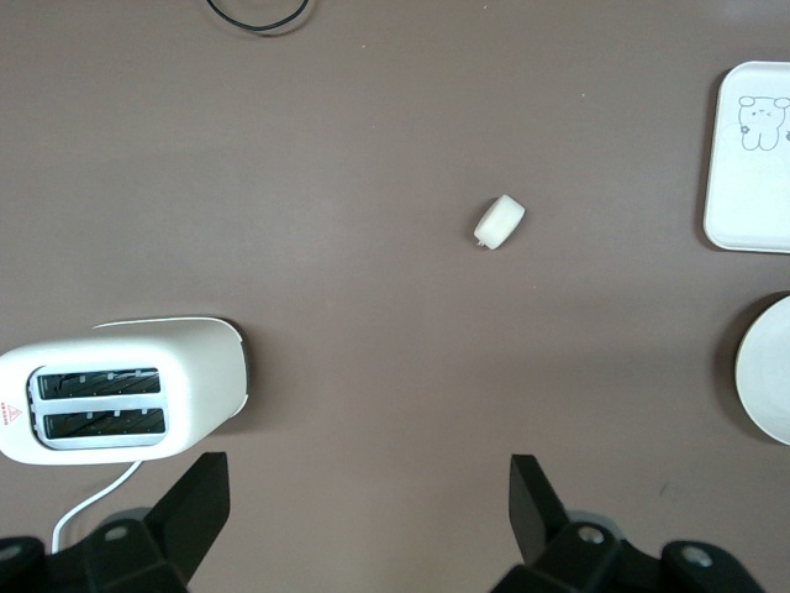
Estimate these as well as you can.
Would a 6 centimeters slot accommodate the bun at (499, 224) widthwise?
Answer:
yes
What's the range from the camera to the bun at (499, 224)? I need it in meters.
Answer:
0.565 meters
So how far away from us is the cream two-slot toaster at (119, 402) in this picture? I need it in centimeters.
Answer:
50.2 centimeters
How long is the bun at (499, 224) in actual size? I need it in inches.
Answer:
2.6 inches
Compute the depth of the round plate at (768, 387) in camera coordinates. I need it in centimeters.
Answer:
59.7 centimeters
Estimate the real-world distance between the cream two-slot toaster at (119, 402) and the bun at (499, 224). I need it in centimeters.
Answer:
46.3 centimeters
